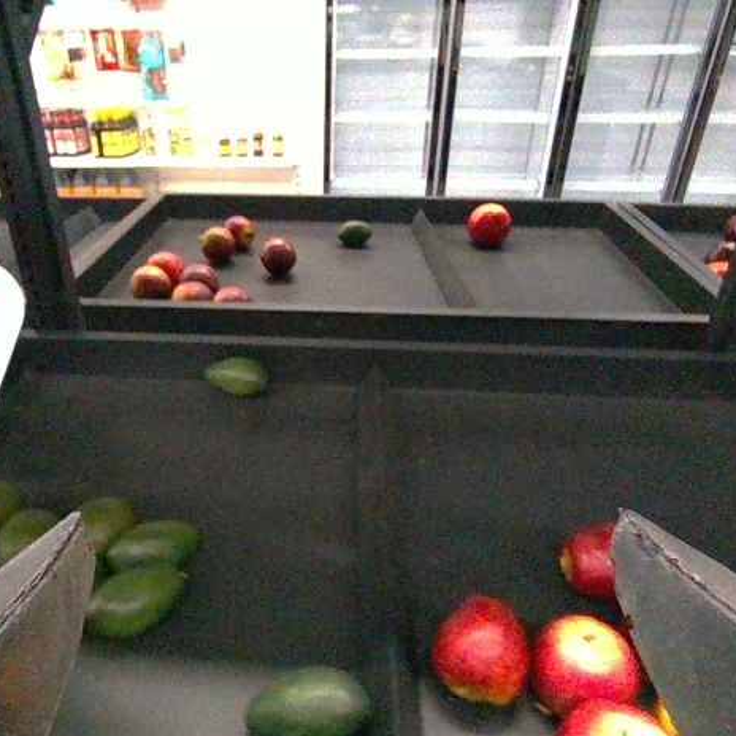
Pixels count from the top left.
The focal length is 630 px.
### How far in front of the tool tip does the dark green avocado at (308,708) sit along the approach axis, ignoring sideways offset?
approx. 216 millimetres

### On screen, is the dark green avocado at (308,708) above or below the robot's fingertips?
below

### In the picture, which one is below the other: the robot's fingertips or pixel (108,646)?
pixel (108,646)

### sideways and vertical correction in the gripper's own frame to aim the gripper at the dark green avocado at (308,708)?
8 millimetres to the right, then 380 millimetres down

